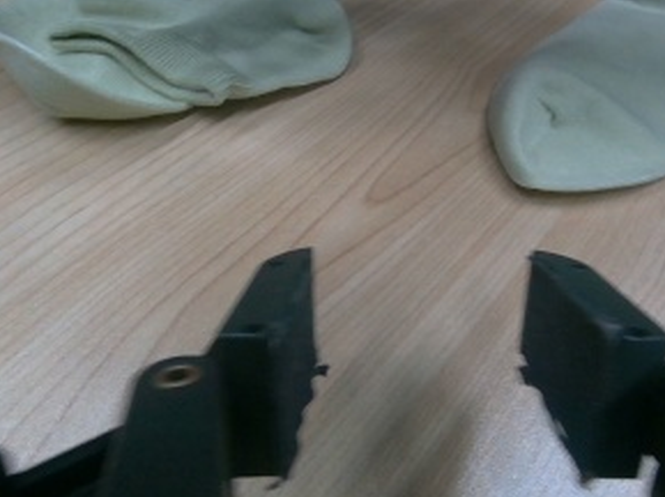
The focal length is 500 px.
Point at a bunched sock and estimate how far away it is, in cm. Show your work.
Pixel: (162, 56)
Edge pixels: (1, 58), (348, 58)
Span in the image = 348 - 1 = 347 px
Real span ≈ 10.6 cm
Distance = focal length * real span / span in the image = 500 * 10.6 / 347 = 15.3 cm
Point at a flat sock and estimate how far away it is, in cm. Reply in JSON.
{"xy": [645, 90], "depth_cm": 19.3}
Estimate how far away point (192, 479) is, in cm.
5.1
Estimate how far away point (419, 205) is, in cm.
15.2
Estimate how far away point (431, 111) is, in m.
0.177
